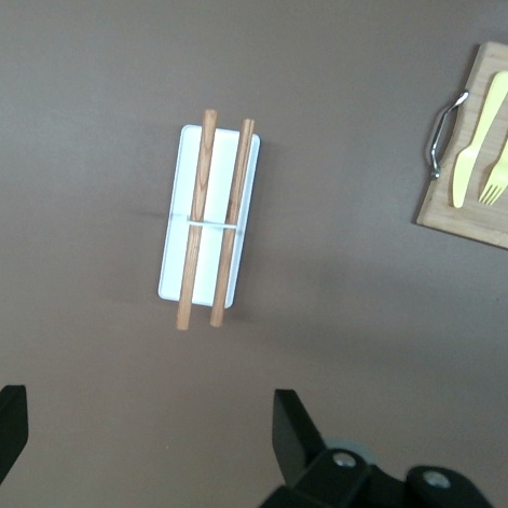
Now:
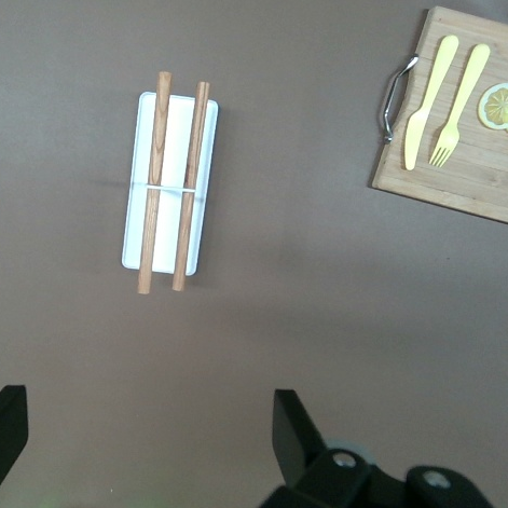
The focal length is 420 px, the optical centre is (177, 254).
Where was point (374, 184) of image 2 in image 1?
[419, 221]
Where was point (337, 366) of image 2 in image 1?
[376, 406]
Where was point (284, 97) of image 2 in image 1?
[327, 132]
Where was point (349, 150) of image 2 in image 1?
[394, 186]
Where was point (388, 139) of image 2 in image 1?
[435, 176]
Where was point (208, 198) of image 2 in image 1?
[247, 232]
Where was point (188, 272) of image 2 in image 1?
[225, 307]
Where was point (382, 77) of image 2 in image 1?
[429, 112]
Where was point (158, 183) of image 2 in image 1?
[200, 220]
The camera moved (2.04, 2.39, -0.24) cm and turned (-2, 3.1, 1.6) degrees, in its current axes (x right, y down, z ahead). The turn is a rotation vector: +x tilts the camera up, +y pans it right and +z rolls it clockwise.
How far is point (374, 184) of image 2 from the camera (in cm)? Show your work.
Same point in image 1: (419, 221)
Lens distortion: small
Corrected for the turn = (419, 221) rotated by (2, -3.1, -1.6) degrees = (389, 201)
Disparity in y = 201 − 184 = 17 px
Pixels from centre = 201 − 254 = -53 px
Depth = (focal length × move down − pixels from centre × move ahead) / disparity = (420 × 2.39 − (-53) × (-0.24)) / 17 = (1003.8 − 12.72) / 17 = 991.08 / 17 = 58.3 cm
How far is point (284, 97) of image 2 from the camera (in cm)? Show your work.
Same point in image 1: (327, 132)
Lens distortion: small
Corrected for the turn = (327, 132) rotated by (2, -3.1, -1.6) degrees = (300, 114)
Disparity in y = 114 − 97 = 17 px
Pixels from centre = 114 − 254 = -140 px
Depth = (focal length × move down − pixels from centre × move ahead) / disparity = (420 × 2.39 − (-140) × (-0.24)) / 17 = (1003.8 − 33.6) / 17 = 970.2 / 17 = 57.1 cm
